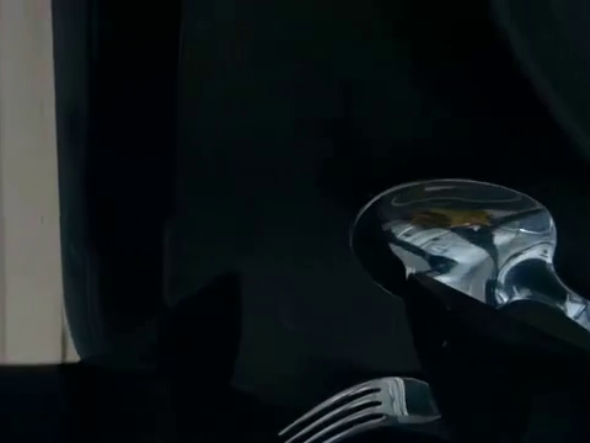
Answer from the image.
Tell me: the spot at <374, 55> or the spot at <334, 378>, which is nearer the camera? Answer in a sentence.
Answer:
The closer one is the spot at <374, 55>.
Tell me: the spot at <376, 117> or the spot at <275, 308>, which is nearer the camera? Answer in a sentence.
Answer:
The closer one is the spot at <376, 117>.
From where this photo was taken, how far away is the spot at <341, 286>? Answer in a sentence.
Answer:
I'd say 127 millimetres.
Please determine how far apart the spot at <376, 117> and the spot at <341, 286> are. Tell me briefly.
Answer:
approx 53 millimetres
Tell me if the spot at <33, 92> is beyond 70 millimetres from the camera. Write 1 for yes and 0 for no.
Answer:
1
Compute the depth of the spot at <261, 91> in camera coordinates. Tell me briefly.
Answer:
About 110 millimetres.
